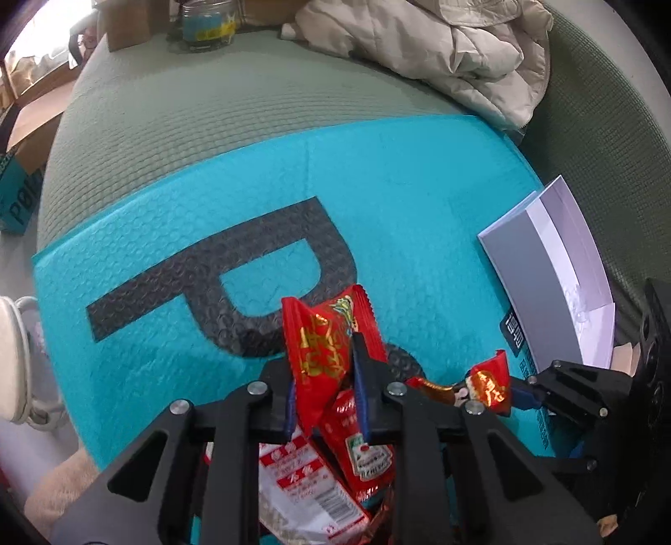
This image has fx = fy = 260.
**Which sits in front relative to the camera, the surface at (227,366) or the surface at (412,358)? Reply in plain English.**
The surface at (227,366) is nearer.

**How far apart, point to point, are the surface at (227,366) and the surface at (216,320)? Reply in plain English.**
Around 26 millimetres, point to point.

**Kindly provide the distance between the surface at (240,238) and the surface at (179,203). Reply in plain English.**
I get 51 millimetres.

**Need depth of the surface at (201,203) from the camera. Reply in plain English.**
Depth: 149 millimetres.

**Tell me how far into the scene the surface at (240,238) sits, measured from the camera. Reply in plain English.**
The camera is 148 millimetres from the surface at (240,238).

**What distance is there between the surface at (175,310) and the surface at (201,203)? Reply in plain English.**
Roughly 70 millimetres.

